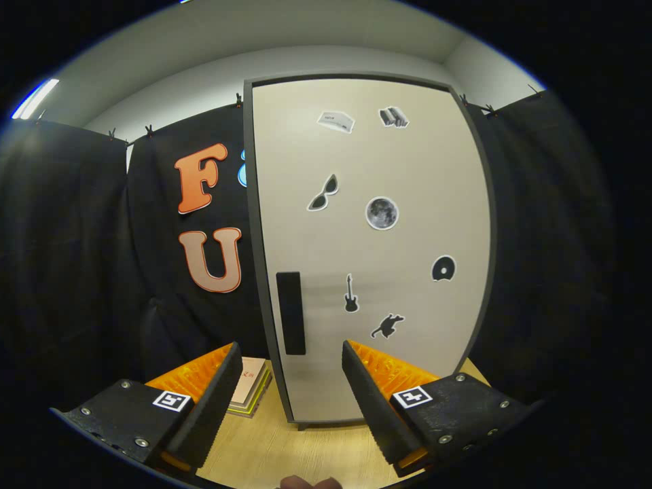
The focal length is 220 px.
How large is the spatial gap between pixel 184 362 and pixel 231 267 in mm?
644

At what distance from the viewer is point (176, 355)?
0.760 meters

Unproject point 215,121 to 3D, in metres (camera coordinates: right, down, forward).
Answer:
(-0.474, -0.663, 0.778)

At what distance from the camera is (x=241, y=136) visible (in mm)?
779

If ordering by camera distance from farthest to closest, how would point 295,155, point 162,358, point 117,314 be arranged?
point 162,358, point 117,314, point 295,155

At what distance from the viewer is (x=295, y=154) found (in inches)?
11.41

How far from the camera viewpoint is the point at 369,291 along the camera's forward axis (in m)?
0.307

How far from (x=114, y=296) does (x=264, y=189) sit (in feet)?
2.985

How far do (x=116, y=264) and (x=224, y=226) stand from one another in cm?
55.6

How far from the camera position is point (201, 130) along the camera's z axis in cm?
77.8

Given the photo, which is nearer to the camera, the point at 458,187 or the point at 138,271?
the point at 458,187

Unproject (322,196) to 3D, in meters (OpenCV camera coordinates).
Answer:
(-0.004, -0.074, 0.295)

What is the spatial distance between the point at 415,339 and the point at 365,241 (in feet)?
0.673

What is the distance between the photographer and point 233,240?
2.595ft

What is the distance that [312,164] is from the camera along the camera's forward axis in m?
0.291

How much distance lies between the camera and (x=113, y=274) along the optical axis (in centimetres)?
61.1

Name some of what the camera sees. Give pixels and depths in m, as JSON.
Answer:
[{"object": "shoe cabinet", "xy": [371, 251], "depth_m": 0.300}]
